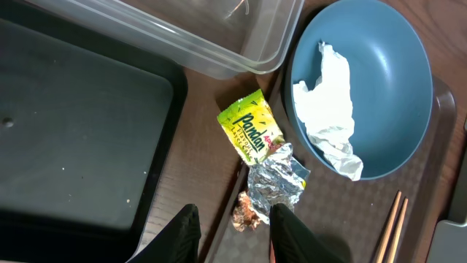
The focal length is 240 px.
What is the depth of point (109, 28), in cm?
20.1
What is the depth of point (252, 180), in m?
0.243
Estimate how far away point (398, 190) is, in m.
0.345
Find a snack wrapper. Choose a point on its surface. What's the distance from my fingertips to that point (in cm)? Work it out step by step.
Where the fingertips would meet: at (232, 215), depth ≈ 9.5 cm
Snack wrapper: at (252, 135), depth ≈ 24.8 cm
Ahead = object depth - fingertip depth = 24.8 - 9.5 = 15.3 cm
Right of the fingertips ≈ 1.8 cm
Down from the fingertips ≈ -3.0 cm
Straight-line distance = √(ahead² + right² + down²) = √(15.3² + 1.8² + (-3.0)²) = 15.7 cm
